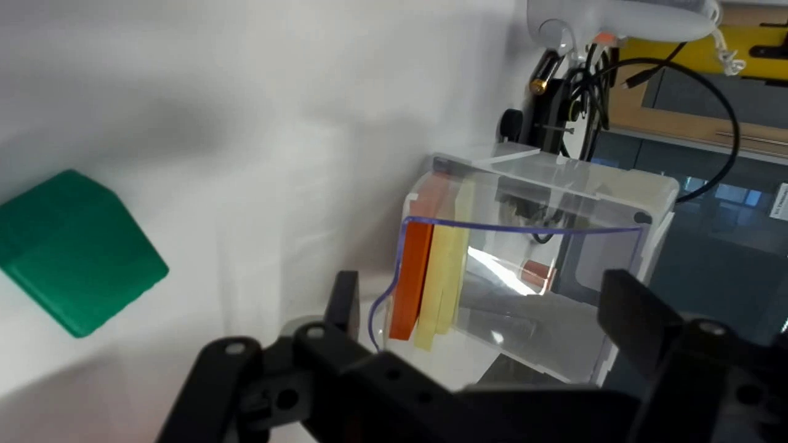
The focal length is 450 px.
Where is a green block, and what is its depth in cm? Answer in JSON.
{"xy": [80, 259], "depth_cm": 12.1}
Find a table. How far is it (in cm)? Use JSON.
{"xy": [259, 122], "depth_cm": 18.4}
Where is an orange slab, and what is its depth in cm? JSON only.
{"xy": [414, 277], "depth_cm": 23.5}
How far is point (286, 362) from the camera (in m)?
0.11
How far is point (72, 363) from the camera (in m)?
0.15
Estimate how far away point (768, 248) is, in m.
2.93
